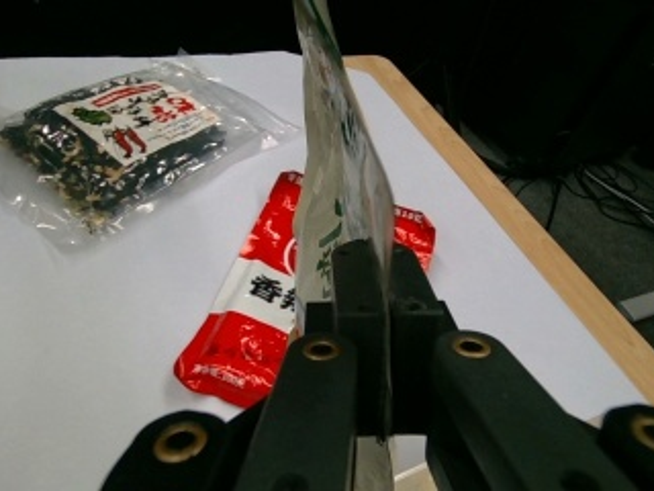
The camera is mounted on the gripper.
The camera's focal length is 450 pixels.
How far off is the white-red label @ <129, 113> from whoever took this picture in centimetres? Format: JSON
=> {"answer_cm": 43.4}
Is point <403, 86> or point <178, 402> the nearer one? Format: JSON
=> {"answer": "point <178, 402>"}
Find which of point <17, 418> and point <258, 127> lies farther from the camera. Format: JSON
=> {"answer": "point <258, 127>"}
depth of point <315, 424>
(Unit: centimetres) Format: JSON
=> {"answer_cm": 5.4}
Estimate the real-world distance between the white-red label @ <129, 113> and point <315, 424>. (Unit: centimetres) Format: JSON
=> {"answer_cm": 45.1}
